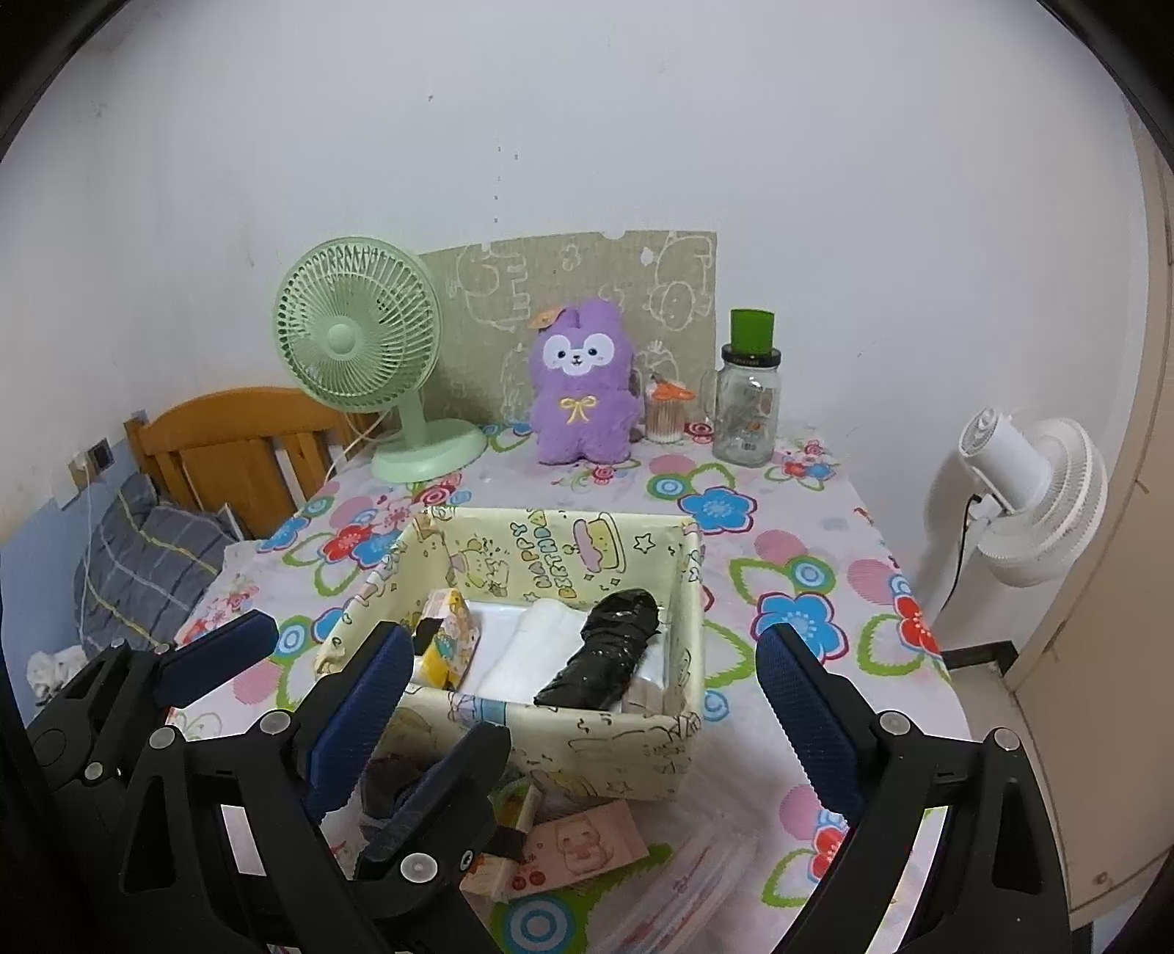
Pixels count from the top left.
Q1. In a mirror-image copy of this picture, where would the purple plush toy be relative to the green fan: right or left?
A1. left

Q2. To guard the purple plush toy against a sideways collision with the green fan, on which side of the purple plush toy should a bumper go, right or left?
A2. left

